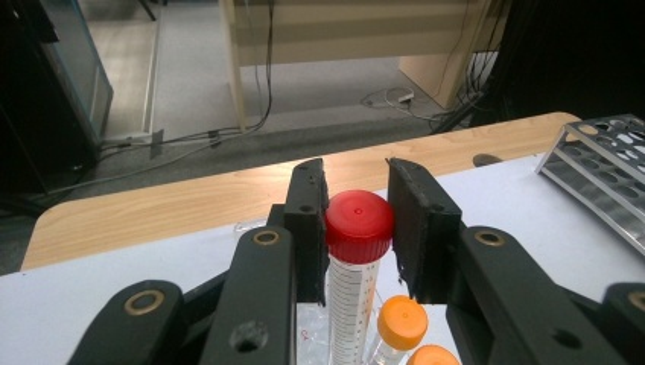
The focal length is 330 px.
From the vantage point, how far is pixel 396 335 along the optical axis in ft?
0.455

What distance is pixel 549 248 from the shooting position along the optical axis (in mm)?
330

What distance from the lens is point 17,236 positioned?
1.089 meters

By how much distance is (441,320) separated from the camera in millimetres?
268

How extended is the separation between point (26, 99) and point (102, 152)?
44.0cm

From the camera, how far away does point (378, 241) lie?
93mm

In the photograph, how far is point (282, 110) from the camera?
5.821ft

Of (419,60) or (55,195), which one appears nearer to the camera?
(55,195)

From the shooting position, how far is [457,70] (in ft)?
5.535

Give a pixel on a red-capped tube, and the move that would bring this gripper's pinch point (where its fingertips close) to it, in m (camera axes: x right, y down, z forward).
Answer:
(358, 228), offset (0.000, 0.011, -0.019)

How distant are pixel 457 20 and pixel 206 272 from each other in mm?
1636

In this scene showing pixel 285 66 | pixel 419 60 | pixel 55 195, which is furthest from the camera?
pixel 285 66

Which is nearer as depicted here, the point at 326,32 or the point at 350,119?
the point at 326,32

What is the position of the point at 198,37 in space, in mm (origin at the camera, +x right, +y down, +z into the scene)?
(-944, -1111, 2509)

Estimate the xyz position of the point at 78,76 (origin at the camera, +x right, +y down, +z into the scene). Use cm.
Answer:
(-93.0, -40.4, 124.9)

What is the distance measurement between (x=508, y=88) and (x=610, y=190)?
1.219 m

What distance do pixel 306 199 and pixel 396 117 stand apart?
5.844 feet

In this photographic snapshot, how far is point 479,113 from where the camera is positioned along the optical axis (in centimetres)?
152.4
